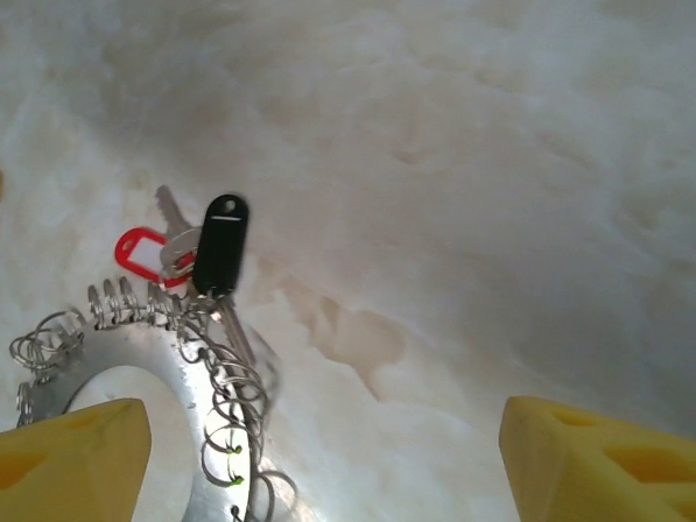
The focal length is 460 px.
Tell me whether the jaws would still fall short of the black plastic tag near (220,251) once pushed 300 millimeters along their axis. No.
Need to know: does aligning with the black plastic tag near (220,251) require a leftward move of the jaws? Yes.
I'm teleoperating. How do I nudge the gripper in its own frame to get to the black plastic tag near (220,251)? Left by 47 millimeters / down by 21 millimeters / forward by 120 millimeters.
